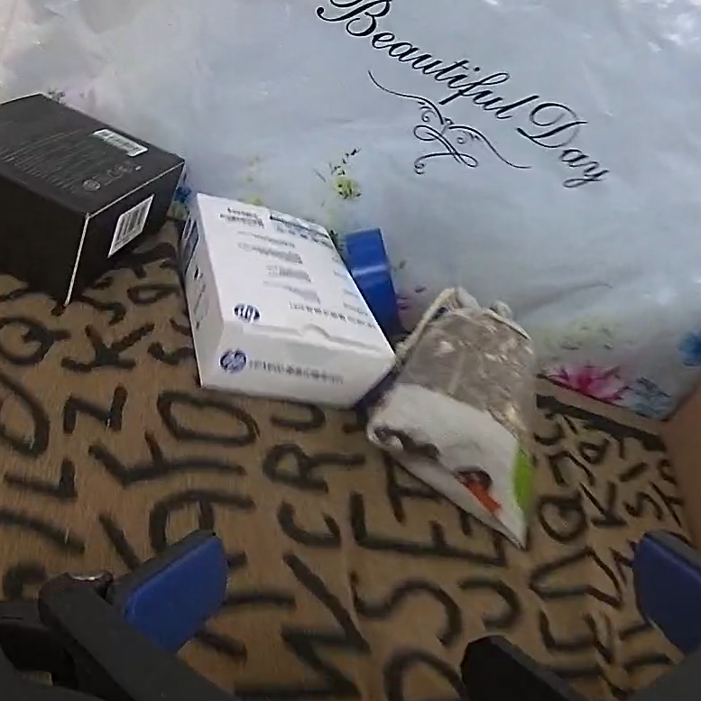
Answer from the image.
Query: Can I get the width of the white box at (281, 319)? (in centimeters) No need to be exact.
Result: 9 centimeters
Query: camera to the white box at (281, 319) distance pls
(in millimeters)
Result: 257 millimeters
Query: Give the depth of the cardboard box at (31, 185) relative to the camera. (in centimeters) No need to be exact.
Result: 23 centimeters
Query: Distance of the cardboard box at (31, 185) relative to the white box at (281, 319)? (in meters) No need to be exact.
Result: 0.12 meters
